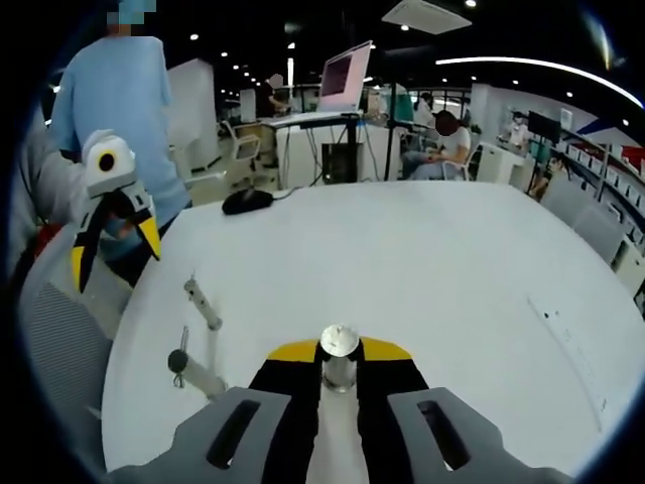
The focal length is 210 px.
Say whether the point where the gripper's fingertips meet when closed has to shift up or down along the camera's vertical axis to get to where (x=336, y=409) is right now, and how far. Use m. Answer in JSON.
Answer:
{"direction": "down", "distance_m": 0.070}

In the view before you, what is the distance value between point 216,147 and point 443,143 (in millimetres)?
4373

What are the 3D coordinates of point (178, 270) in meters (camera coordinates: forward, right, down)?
(0.259, -0.235, 0.039)

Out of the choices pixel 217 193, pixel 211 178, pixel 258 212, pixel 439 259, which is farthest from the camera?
pixel 217 193

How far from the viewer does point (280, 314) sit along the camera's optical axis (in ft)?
0.698

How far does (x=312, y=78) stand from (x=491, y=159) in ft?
14.192

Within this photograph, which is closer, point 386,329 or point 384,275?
point 386,329

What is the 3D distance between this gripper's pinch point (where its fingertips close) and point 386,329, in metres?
0.089

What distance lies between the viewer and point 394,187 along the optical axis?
1.673 feet

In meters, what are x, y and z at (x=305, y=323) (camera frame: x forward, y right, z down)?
(0.205, -0.029, 0.079)

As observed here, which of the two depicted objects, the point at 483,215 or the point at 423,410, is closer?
the point at 423,410

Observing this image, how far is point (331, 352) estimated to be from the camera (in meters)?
0.094

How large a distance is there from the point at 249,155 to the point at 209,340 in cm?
265.1

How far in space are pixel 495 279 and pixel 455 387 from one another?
183 millimetres

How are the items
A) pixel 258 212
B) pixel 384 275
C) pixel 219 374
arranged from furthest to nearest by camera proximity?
1. pixel 258 212
2. pixel 384 275
3. pixel 219 374

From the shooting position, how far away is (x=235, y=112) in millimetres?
4014

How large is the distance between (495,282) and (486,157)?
3.245 metres

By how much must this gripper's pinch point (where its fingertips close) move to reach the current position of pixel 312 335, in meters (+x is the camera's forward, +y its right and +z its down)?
(0.067, -0.025, 0.025)

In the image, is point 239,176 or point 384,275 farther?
point 239,176

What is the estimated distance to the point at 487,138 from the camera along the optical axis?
366.4 cm

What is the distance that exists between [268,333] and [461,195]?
1.830ft

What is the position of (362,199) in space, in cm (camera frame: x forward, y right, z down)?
(44.3, 6.0, -9.8)

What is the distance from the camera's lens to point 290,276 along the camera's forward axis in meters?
0.259

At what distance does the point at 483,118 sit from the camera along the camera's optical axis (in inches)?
141.12

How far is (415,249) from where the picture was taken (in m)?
0.304

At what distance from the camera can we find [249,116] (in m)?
4.132

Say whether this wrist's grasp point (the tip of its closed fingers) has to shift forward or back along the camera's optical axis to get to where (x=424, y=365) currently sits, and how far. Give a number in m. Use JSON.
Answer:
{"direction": "forward", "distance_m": 0.036}
